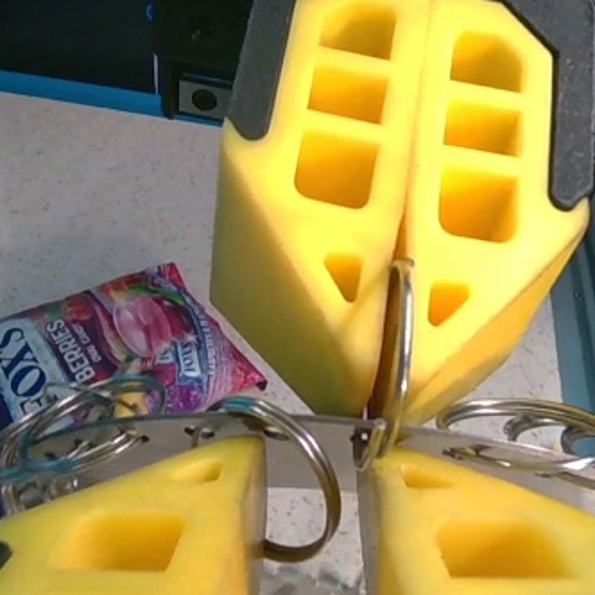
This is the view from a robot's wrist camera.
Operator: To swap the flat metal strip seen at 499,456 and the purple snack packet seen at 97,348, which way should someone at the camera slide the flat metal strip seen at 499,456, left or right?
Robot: left
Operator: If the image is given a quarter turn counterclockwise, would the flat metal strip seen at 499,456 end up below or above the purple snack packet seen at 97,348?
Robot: above
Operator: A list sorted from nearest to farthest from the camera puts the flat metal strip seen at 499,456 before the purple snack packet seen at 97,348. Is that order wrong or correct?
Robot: correct
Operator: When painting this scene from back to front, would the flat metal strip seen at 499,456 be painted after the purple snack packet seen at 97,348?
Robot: yes
